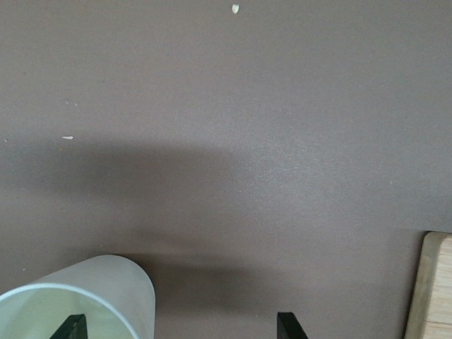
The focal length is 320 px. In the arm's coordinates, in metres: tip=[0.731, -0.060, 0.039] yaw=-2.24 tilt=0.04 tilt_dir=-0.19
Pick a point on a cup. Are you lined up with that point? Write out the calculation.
Cup: at (107, 288)
Where the gripper would land: (186, 290)
Offset right in the image ~ -0.029 m
Offset up in the image ~ 0.025 m
Image right, in the arm's axes = (cos(yaw), sin(yaw)) = (cos(-2.24), sin(-2.24)) = (-0.620, -0.784)
Image up, in the arm's axes = (-sin(yaw), cos(yaw)) = (0.784, -0.620)
Move = offset right * image right + offset up * image up = -0.029 * (-0.620, -0.784) + 0.025 * (0.784, -0.620) = (0.038, 0.007) m
Target = tip + move = (0.731, -0.060) + (0.038, 0.007) = (0.769, -0.053) m
Length of the move = sqrt(0.038**2 + 0.007**2) = 0.039 m
Lined up (within 0.02 m)? 0.039 >= 0.02, so no
